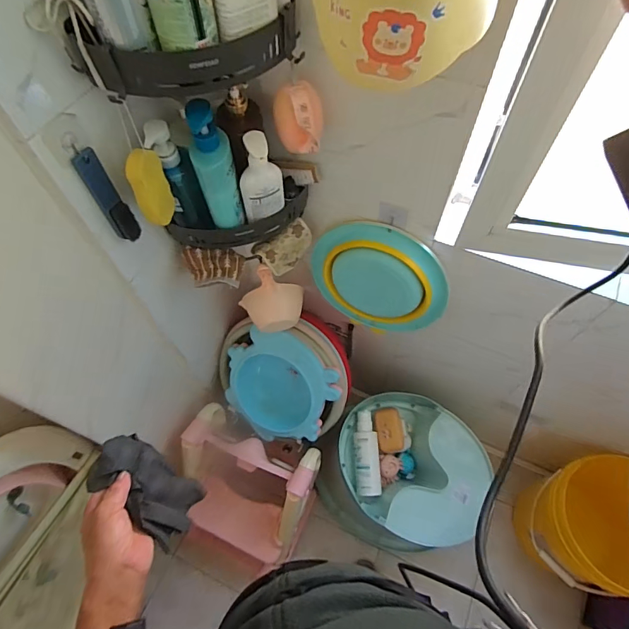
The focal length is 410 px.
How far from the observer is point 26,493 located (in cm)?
98.8

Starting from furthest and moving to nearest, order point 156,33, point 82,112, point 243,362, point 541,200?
point 243,362
point 541,200
point 82,112
point 156,33

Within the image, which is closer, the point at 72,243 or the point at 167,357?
the point at 72,243

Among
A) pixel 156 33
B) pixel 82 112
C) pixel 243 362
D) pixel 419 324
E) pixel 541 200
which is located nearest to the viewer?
pixel 156 33

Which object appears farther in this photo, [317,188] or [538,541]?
[538,541]

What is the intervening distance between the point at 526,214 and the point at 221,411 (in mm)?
971

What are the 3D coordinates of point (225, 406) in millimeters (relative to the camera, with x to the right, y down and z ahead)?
(-272, 279, 1259)

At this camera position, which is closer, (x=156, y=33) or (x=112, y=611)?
(x=112, y=611)

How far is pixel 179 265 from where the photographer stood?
0.88m

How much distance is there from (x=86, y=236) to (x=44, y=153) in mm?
150

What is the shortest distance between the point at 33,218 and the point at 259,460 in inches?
31.82

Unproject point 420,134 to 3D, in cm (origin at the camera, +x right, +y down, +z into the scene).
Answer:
(16.0, -27.0, 62.2)

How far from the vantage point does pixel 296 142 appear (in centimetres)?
64.2

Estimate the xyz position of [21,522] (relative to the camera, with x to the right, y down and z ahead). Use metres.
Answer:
(-0.696, 0.495, 0.985)

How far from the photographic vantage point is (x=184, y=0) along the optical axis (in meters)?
0.44

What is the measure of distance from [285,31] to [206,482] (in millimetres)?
1175

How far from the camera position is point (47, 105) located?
50.2 cm

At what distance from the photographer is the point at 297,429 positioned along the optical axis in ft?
3.83

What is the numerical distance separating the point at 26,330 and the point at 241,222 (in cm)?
38.1

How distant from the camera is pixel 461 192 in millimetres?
809

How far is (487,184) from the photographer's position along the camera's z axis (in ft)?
1.98

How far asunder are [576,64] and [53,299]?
75.5 centimetres

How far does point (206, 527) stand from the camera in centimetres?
122.5
